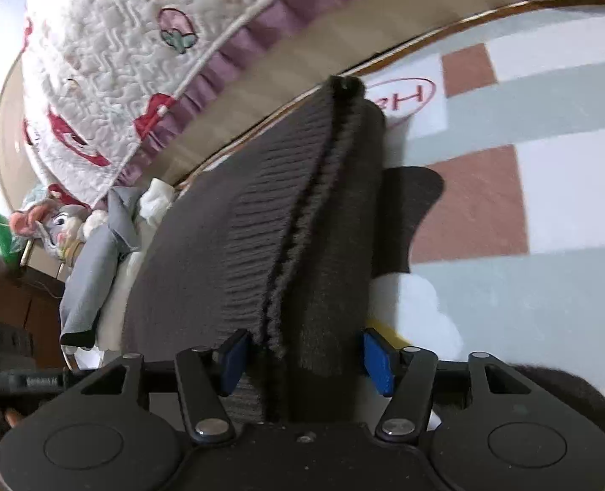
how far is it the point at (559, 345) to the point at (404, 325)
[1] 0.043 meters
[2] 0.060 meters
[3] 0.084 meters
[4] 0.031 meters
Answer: [3] 0.084 meters
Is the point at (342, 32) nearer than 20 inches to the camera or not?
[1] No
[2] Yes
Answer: [2] Yes
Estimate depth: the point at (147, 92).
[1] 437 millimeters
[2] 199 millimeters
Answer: [1] 437 millimeters
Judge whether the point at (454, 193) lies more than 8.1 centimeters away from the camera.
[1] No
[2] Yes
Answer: [2] Yes
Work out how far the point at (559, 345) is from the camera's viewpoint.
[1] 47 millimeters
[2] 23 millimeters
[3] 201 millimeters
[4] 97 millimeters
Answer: [4] 97 millimeters
